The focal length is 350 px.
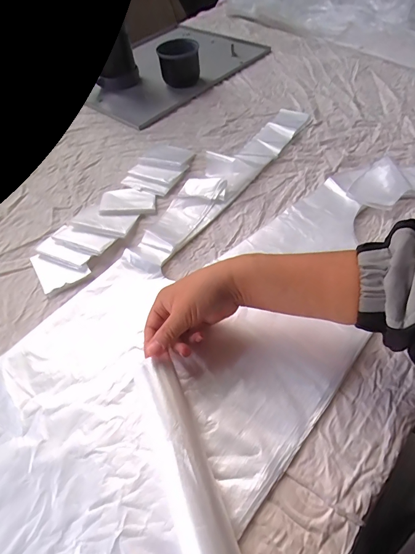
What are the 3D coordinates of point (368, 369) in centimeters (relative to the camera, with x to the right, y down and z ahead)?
(16.6, 9.5, 36.1)

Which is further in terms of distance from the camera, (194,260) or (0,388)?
(194,260)

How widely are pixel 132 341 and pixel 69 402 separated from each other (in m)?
0.09

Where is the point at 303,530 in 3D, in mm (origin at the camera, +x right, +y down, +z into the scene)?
(79, 206, 286)

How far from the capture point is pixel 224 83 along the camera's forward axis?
0.78 m

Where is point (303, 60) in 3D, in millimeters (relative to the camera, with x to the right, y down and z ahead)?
(222, -499, 808)

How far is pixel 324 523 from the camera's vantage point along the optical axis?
11.36 inches

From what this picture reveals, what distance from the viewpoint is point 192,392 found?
0.36m

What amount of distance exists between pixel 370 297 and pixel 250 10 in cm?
100.4

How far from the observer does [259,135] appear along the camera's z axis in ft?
1.99

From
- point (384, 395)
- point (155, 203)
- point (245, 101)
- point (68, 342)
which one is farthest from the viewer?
point (245, 101)

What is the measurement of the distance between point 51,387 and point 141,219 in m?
0.26

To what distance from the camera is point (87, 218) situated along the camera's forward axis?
0.51m

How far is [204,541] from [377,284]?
0.24m

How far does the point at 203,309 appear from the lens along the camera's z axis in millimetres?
335

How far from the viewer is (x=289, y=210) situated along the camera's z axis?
499 mm

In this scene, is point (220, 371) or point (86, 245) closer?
point (220, 371)

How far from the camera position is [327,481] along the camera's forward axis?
30.4cm

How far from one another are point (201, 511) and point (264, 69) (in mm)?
855

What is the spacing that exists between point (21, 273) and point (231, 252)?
289 mm

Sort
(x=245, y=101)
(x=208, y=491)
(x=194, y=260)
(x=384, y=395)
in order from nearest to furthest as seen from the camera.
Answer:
(x=208, y=491) < (x=384, y=395) < (x=194, y=260) < (x=245, y=101)

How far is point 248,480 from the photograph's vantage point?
0.30 m
